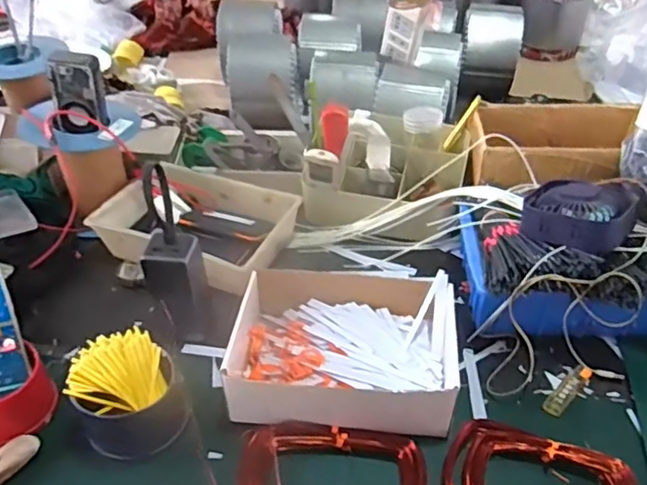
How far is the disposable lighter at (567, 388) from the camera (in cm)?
69.1
